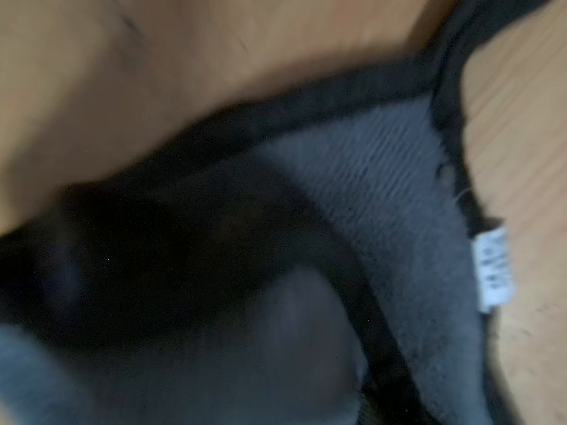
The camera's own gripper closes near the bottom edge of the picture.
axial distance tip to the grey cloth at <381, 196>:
20 mm
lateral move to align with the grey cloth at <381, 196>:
35 mm to the right
